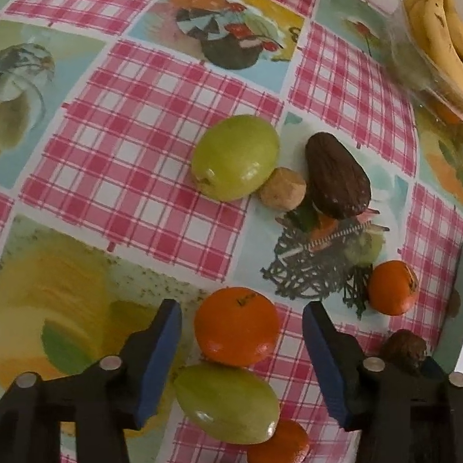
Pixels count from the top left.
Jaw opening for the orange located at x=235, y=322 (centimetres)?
Around 3.9 cm.

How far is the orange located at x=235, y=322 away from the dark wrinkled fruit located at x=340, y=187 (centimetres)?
Around 9.4 cm.

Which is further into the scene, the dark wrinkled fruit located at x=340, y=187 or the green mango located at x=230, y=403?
The dark wrinkled fruit.

